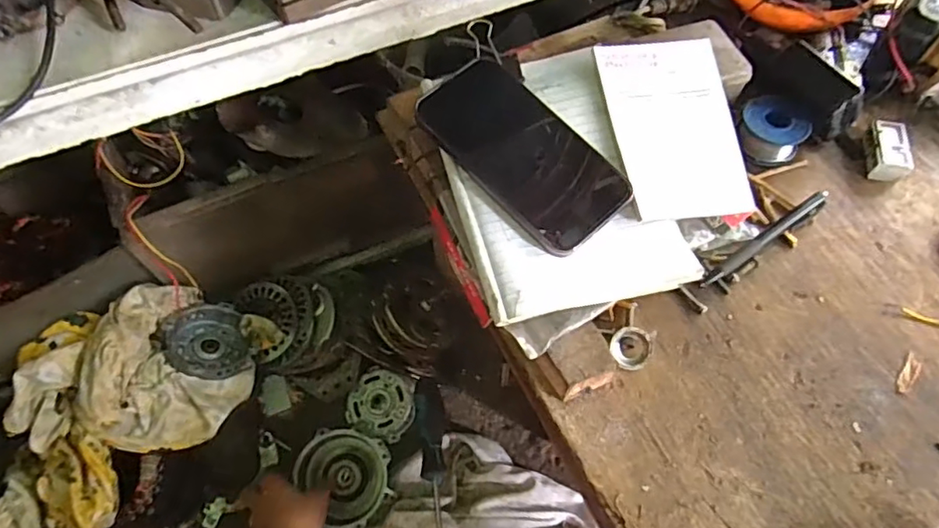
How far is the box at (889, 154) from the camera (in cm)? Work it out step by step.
Opposite edges: (887, 120), (887, 182)
Real span across the line of sight ≈ 5.2 cm
Span in pixels = 182 - 120 = 62 px
Focal length ≈ 580 px
Distance from the camera = focal length · real span / span in pixels = 580 · 5.2 / 62 = 48.6 cm
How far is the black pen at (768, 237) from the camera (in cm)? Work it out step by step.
Opposite edges: (701, 285), (828, 194)
Real span across the line of sight ≈ 12.2 cm
Span in pixels = √((828 - 701)² + (285 - 194)²) = 156 px
Distance from the camera = focal length · real span / span in pixels = 580 · 12.2 / 156 = 45.4 cm
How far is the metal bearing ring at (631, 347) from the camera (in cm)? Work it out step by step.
Opposite edges: (630, 326), (630, 371)
Real span across the line of sight ≈ 3.2 cm
Span in pixels = 371 - 326 = 45 px
Distance from the camera = focal length · real span / span in pixels = 580 · 3.2 / 45 = 41.2 cm
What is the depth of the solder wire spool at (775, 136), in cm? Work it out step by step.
Opposite edges: (737, 129), (813, 129)
Real span across the line of sight ≈ 6.4 cm
Span in pixels = 813 - 737 = 76 px
Distance from the camera = focal length · real span / span in pixels = 580 · 6.4 / 76 = 48.8 cm
